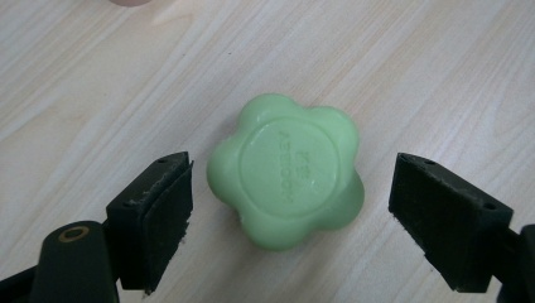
**Question:** From where this photo was taken, how far away is the green flower-shaped soap bar at (283, 176) in centimeters?
**Answer:** 10.2

**Question:** Looking at the picture, what's the actual width of the green flower-shaped soap bar at (283, 176) in centimeters?
**Answer:** 5.7

